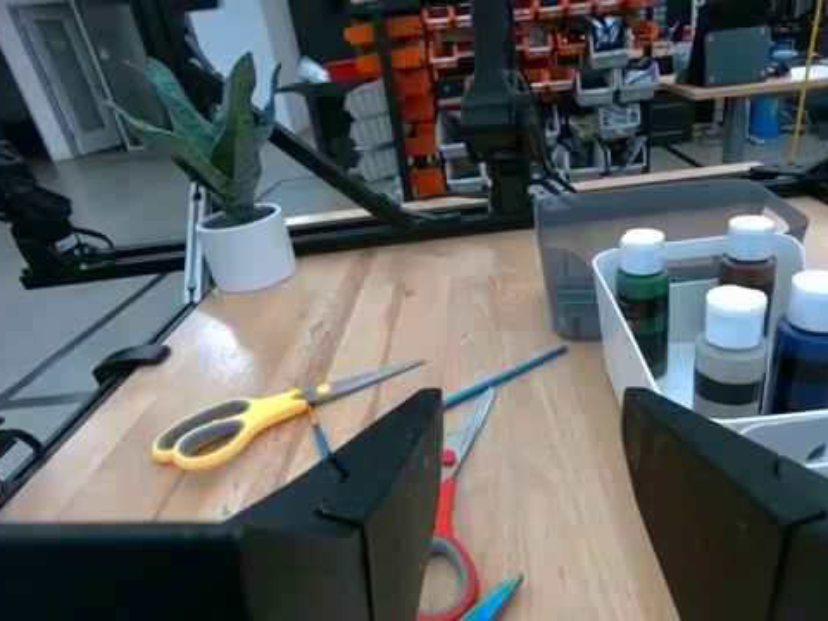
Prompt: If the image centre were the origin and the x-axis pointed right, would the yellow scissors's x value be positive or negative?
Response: negative

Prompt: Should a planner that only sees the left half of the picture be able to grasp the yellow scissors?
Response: yes

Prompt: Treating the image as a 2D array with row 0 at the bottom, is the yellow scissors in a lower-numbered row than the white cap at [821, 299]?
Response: yes

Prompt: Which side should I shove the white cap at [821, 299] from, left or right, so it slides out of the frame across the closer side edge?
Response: left

